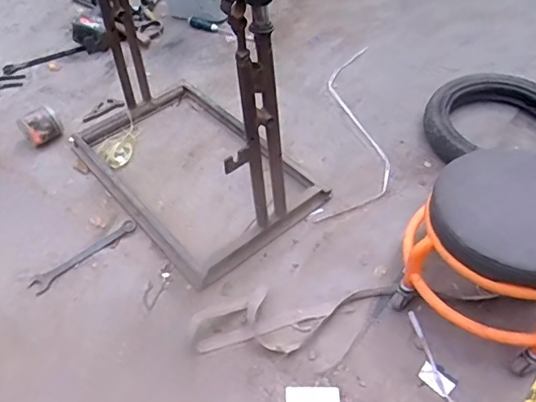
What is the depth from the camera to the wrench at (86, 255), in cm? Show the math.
Edge pixels: (35, 287), (133, 221)
True size parallel to the image plane ~ 25.2 cm
Size in pixels = sqrt((133 - 35)**2 + (287 - 221)**2) = 118 px
Focal length ~ 530 px
Distance = focal length * true size / size in pixels = 530 * 25.2 / 118 = 113.2 cm
